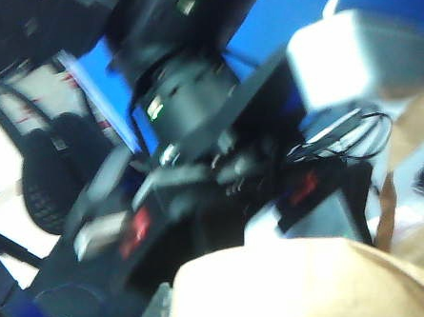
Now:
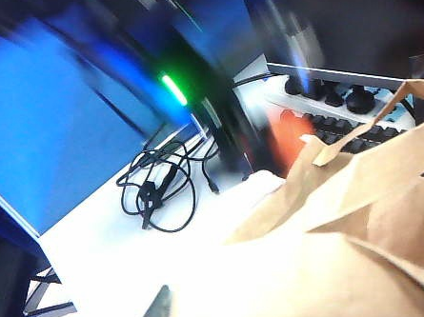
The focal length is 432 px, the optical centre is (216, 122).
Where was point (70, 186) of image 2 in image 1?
hidden
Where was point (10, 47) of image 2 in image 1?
hidden
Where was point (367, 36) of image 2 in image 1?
out of view
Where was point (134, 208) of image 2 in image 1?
hidden
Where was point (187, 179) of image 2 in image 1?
hidden
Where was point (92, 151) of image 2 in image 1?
hidden
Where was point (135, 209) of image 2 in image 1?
hidden
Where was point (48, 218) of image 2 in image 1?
hidden
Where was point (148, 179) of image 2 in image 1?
hidden
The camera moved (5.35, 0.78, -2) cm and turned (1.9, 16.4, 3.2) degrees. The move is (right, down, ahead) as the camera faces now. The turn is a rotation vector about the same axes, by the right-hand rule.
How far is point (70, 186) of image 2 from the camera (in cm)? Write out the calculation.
In image 1: hidden, so can't triangulate
Depth by eye ≈ 74.6 cm
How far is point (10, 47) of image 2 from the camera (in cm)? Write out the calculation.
In image 1: hidden, so can't triangulate
Depth by eye ≈ 62.2 cm
